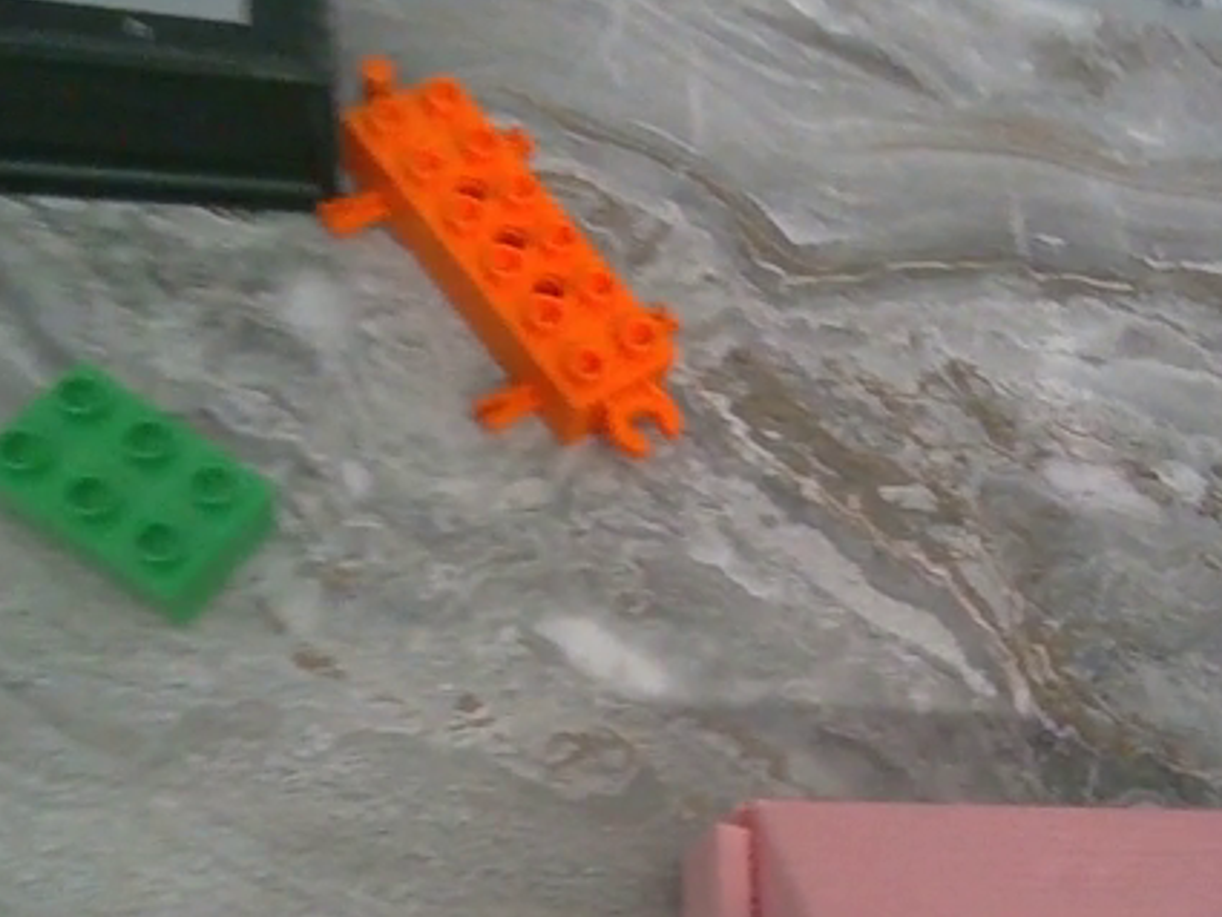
(1) Which side of the studded orange plastic brick at (x=585, y=355), left or right, should a spoon go if it must sit between the studded orange plastic brick at (x=585, y=355) and the green brick at (x=104, y=472) in the picture?
Solution: left
(2) Which direction should a lid resting on the studded orange plastic brick at (x=585, y=355) be shifted in the image to cover the green brick at (x=104, y=472) instead, left or right?
Solution: left
